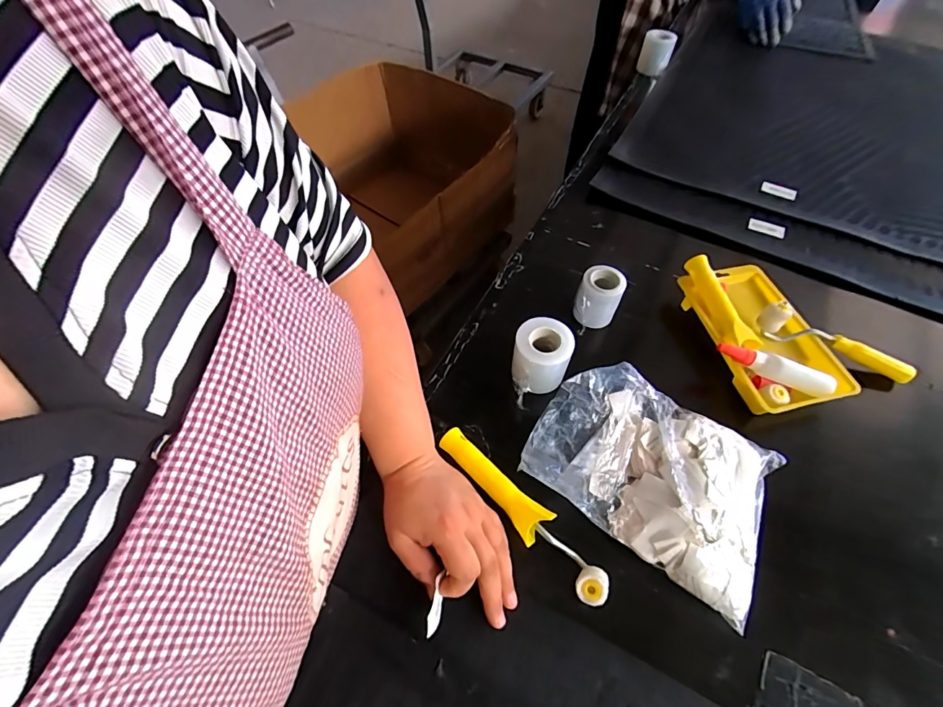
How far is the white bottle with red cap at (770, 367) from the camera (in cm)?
47.3
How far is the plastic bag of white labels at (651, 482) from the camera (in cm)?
41.2
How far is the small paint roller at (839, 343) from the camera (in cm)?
50.1
